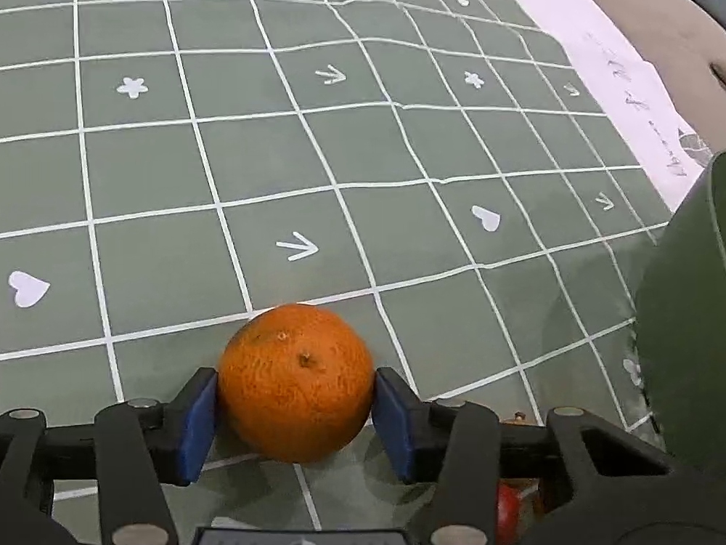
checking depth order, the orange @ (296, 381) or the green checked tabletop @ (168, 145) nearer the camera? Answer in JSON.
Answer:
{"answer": "orange"}
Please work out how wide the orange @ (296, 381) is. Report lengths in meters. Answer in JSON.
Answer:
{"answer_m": 0.04}
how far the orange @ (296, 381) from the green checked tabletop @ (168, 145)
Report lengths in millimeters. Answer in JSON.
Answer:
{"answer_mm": 125}
